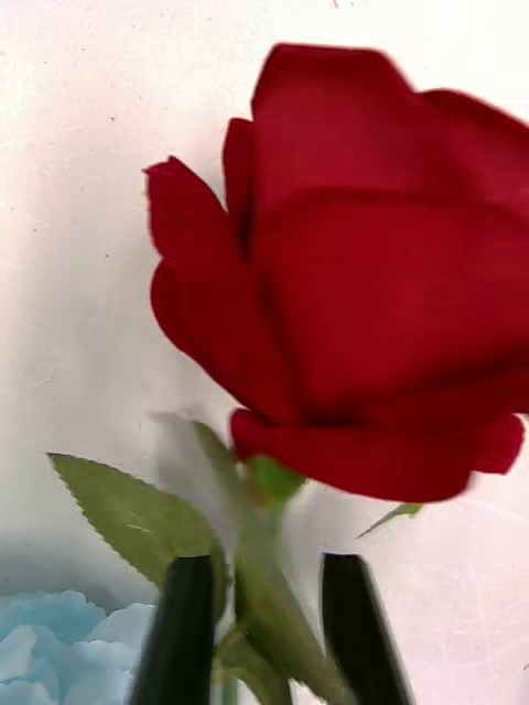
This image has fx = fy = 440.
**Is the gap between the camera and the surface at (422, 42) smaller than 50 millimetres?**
No

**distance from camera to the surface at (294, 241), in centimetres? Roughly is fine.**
11 centimetres

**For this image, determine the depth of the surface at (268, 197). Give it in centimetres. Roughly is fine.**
11 centimetres

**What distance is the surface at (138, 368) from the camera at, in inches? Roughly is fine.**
5 inches

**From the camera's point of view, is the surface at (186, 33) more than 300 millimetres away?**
No

